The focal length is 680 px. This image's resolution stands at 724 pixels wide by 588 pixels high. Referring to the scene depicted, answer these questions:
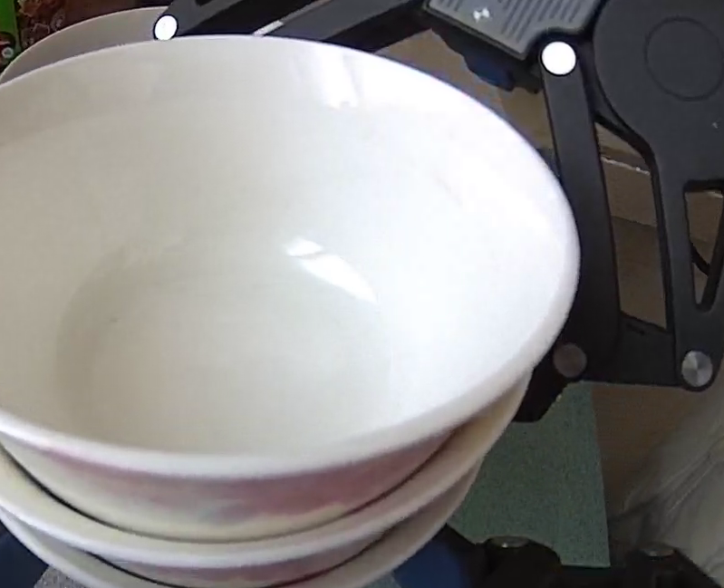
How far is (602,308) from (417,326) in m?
0.039

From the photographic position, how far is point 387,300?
139 mm

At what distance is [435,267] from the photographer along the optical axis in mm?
131

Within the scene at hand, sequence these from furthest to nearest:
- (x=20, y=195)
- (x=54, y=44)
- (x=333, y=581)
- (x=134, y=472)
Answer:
1. (x=54, y=44)
2. (x=20, y=195)
3. (x=333, y=581)
4. (x=134, y=472)

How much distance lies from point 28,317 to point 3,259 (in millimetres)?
12

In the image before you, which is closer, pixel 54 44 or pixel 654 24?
pixel 654 24

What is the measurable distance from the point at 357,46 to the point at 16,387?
4.35 inches

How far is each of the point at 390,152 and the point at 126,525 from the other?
9.0cm

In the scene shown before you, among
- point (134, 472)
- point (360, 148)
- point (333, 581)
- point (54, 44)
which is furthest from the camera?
point (54, 44)

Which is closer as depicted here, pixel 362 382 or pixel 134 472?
pixel 134 472

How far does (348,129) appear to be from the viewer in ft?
0.455

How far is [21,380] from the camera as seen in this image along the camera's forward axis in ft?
0.343

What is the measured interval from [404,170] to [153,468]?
0.292 feet

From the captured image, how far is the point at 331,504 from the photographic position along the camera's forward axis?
7.7 centimetres

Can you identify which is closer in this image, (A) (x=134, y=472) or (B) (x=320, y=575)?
(A) (x=134, y=472)

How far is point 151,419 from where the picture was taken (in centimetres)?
11.5

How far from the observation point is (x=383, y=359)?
132mm

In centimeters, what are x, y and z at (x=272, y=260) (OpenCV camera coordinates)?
(-1.9, -0.7, 14.7)

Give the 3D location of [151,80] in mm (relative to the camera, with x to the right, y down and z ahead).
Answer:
(-43, -46, 133)

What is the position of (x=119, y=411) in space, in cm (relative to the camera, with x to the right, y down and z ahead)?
(-4.3, 2.1, 11.5)

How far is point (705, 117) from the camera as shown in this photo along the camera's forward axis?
0.405 ft

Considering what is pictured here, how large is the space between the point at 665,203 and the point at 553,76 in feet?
0.114

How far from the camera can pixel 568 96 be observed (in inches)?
5.28
